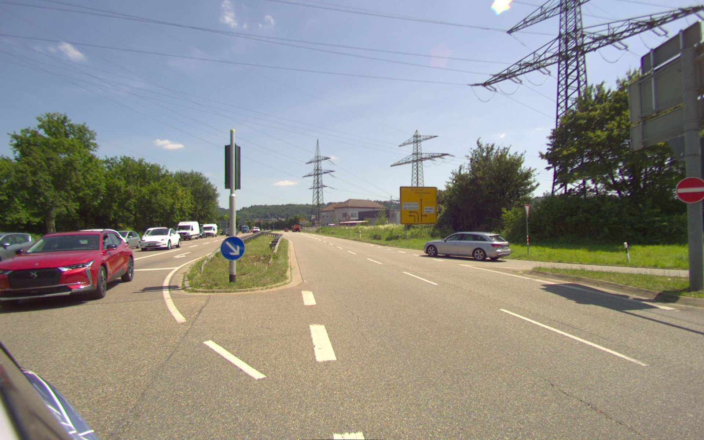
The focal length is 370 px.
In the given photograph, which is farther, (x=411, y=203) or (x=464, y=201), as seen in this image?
(x=464, y=201)

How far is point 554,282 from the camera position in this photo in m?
10.3

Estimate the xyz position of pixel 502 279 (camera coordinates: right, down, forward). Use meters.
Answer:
(4.73, 1.78, 11.12)

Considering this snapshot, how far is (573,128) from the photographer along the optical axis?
27.3 meters

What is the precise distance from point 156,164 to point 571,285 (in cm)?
5082

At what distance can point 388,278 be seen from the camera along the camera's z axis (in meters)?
10.8

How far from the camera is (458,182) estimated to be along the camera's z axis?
123 feet

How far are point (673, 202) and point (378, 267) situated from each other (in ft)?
72.8

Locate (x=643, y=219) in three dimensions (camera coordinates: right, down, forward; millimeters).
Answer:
(18054, 22, 22249)

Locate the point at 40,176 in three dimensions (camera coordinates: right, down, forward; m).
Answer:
(-22.78, -3.03, 27.28)

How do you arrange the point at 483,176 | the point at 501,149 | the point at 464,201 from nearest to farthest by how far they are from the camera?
the point at 483,176, the point at 501,149, the point at 464,201

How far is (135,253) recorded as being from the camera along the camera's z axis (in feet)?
37.2

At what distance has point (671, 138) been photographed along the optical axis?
938 cm

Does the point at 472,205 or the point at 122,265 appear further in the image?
the point at 472,205

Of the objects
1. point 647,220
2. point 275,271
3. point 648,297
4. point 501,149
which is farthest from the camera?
point 501,149

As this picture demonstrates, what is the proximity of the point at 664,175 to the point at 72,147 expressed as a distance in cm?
5330

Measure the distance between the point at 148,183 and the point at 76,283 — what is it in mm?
45134

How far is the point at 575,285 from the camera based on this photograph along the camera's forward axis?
976 cm

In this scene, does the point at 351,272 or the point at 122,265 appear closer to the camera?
the point at 122,265

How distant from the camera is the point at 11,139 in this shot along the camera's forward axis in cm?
3819

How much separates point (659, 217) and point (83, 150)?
174 ft

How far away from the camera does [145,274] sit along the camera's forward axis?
11.8 meters

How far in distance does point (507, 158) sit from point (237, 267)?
29.8m
